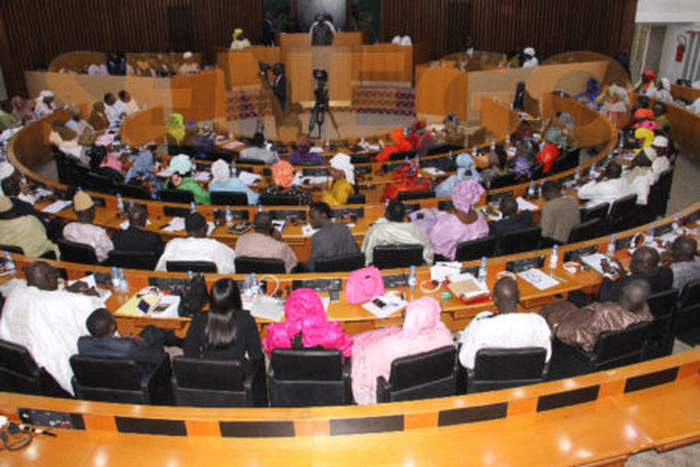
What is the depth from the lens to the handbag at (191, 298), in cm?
466.0
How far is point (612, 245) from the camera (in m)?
5.662
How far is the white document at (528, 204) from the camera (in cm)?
732.8
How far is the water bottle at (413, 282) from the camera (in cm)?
517.6
